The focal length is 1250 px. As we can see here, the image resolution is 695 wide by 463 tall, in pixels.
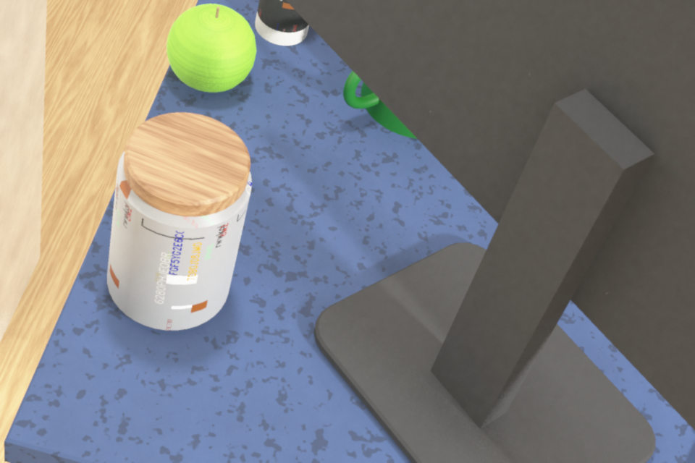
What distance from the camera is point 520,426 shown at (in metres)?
0.870

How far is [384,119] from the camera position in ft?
3.415

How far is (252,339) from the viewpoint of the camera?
0.883 meters

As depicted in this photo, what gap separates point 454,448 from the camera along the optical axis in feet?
2.783

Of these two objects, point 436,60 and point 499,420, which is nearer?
point 436,60

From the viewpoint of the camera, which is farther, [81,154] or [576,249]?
[81,154]

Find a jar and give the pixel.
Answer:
(177, 220)

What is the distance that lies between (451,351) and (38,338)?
1042mm

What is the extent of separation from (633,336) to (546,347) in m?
0.181

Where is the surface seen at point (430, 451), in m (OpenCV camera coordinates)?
(0.056, 0.149, 0.843)

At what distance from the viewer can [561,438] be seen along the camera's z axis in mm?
871

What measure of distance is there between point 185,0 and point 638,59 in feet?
5.631

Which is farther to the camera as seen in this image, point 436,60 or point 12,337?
point 12,337

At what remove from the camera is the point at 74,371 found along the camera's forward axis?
32.96 inches

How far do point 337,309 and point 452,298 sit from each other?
91 mm

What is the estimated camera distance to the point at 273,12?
1.061 m

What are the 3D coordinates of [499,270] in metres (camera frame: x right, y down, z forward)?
(0.095, 0.024, 0.777)

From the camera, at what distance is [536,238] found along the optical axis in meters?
0.738
